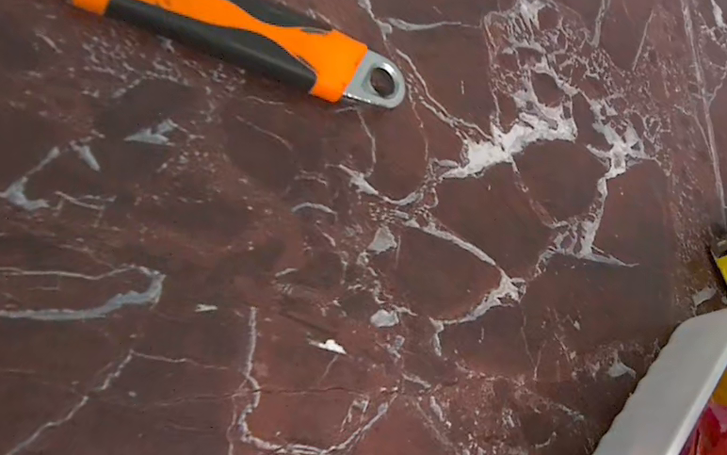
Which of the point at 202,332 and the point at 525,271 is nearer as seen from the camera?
the point at 202,332

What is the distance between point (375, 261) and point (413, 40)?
10.8 cm

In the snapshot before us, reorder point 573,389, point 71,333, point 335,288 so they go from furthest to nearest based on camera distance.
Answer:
point 573,389 > point 335,288 > point 71,333

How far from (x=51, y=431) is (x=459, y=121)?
0.669 feet

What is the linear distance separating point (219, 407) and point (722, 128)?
0.429 metres

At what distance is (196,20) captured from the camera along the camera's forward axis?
248mm

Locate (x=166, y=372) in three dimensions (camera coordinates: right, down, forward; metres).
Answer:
(-0.061, 0.045, 0.228)

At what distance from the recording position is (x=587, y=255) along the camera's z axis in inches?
13.64

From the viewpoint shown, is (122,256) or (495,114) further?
(495,114)

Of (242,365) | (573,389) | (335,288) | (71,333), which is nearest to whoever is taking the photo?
(71,333)

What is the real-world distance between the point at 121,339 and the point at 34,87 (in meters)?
0.078

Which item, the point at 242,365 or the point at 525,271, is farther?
the point at 525,271

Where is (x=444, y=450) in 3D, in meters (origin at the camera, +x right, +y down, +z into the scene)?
(0.036, 0.091, 0.271)

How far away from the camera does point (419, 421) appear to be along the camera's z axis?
26.8 centimetres

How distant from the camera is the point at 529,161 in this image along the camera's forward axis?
1.109 feet

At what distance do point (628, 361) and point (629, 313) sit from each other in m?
0.027

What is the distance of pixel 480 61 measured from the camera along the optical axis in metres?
0.336

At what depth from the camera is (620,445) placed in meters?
0.284

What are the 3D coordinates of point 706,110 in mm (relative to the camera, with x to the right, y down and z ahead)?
(271, -88, 457)

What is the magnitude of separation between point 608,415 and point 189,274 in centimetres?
22.6

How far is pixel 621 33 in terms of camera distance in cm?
41.3

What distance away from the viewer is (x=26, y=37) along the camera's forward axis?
23.4 cm

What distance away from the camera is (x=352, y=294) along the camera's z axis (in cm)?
26.8
